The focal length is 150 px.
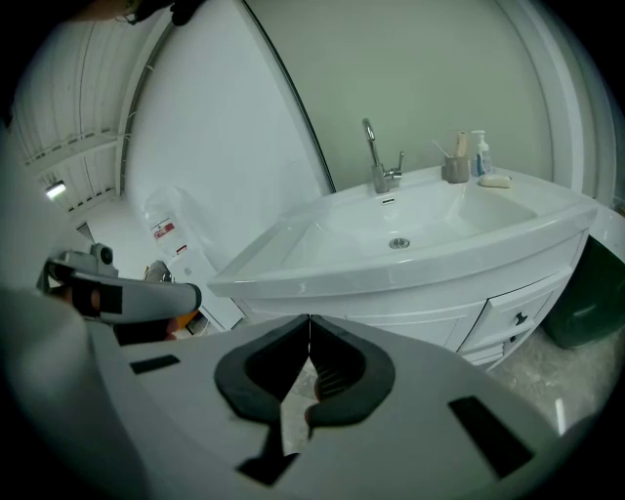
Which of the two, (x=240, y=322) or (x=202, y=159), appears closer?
(x=202, y=159)

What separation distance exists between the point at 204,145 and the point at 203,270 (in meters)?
0.989

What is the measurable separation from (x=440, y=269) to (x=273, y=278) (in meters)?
0.251

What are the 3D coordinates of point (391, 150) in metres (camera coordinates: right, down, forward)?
(0.376, -0.448, 0.575)

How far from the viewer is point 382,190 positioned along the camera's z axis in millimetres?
512

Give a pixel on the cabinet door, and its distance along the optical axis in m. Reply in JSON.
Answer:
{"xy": [391, 319], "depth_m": 0.256}

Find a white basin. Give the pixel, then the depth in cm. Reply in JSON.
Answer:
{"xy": [411, 234], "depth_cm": 44.8}

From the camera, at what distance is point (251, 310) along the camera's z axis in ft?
1.374

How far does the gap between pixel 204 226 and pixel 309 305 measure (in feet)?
3.947

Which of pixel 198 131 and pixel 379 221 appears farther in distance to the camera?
pixel 198 131

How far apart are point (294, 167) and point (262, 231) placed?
1.455 ft

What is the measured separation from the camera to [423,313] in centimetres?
22.3

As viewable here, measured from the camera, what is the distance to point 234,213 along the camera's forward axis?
885 mm

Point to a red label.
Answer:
[163, 231]

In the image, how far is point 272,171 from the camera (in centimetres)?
66.4

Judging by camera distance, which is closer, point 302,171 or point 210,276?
point 302,171

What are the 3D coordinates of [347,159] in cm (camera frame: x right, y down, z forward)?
(18.0, -43.1, 66.6)

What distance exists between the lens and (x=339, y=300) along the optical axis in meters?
0.266

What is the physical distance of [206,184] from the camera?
0.834m

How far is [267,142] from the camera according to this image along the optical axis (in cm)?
59.2
